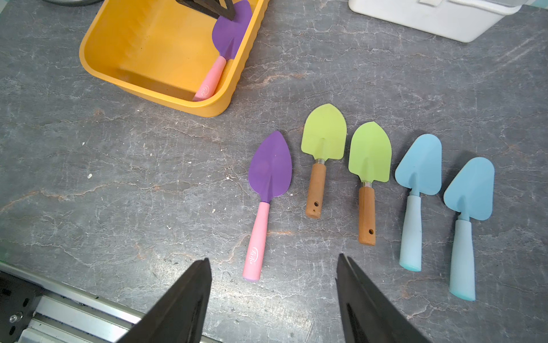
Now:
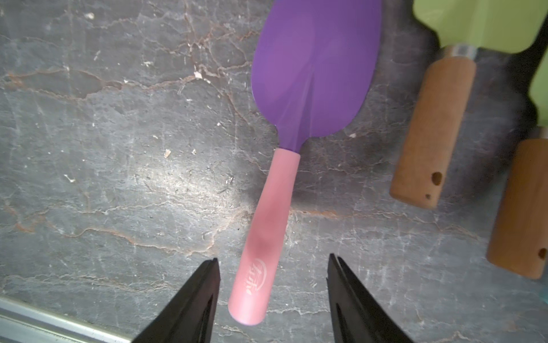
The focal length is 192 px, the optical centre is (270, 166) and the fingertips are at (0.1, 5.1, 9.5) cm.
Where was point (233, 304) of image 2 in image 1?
[245, 271]
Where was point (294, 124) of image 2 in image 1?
[266, 191]
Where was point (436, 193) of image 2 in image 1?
[317, 209]
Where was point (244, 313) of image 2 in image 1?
[249, 274]
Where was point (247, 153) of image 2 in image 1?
[248, 207]
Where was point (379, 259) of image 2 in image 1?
[317, 256]
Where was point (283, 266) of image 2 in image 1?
[269, 265]
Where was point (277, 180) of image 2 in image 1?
[260, 215]
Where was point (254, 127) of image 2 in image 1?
[250, 196]
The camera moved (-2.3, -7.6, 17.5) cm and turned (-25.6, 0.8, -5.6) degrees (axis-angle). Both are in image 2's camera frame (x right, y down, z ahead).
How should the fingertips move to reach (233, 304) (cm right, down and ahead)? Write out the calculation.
Match in image 1: (245, 271)
Lens distortion: small
With the camera's turn undone = (245, 271) rotated by (25.6, -0.8, 5.6) degrees = (240, 174)
Disparity in y = 174 - 304 = -130 px
Pixels from centre = 174 - 166 = 8 px
Depth = (focal length * move down - pixels from centre * move ahead) / disparity = (192 * (-7.6) - 8 * 17.5) / (-130) = (-1459.2 - 140) / (-130) = -1599.2 / (-130) = 12.3 cm
Right of the camera ≈ -2.3 cm
Down from the camera ≈ 8.2 cm
Offset = (right, down, depth) - fingertips = (-2.3, 8.2, 12.3) - (0.1, 5.1, 9.5) = (-2.4, 3.1, 2.8) cm
Would closing now pinch that exact spot? no
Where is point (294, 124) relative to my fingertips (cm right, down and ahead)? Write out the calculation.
Match in image 1: (266, 191)
Lens distortion: small
With the camera's turn undone = (266, 191) rotated by (25.6, -0.8, 5.6) degrees = (265, 102)
Disparity in x = 265 - 294 = -29 px
Pixels from centre = 265 - 270 = -5 px
Depth = (focal length * move right - pixels from centre * move ahead) / disparity = (192 * (-2.3) - (-5) * 17.5) / (-29) = (-441.6 - (-87.5)) / (-29) = -354.1 / (-29) = 12.2 cm
Right of the camera ≈ 1.6 cm
Down from the camera ≈ -2.5 cm
Offset = (right, down, depth) - fingertips = (1.6, -2.5, 12.2) - (0.1, 5.1, 9.5) = (1.5, -7.6, 2.7) cm
Would closing now pinch that exact spot? no
